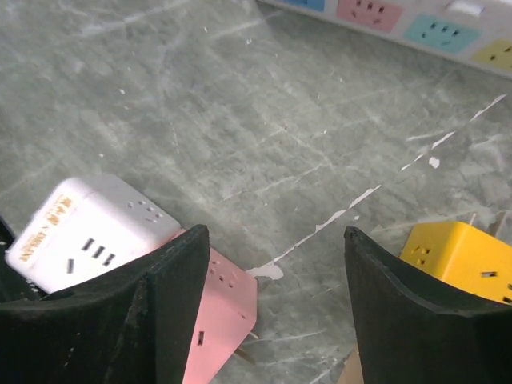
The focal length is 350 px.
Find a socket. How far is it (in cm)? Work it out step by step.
Location: (434, 32)
Endpoints: (411, 25), (470, 43)
Size in pixels = √((470 − 411)² + (43 − 25)²) = 62 px
Actual size ≈ 3.4 cm
Distance = focal length × actual size / size in pixels = 350 × 3.4 / 62 = 19.2 cm
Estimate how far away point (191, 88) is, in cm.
22.7
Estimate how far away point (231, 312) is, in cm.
17.6
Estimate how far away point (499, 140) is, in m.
0.220
